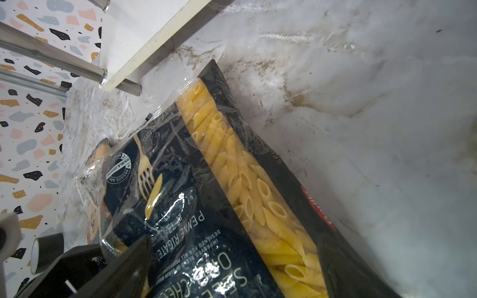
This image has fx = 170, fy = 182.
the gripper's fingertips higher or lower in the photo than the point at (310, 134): lower
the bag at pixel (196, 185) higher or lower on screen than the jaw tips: higher
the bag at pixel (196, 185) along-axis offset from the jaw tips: 5.1 cm
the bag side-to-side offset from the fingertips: 3.0 cm left
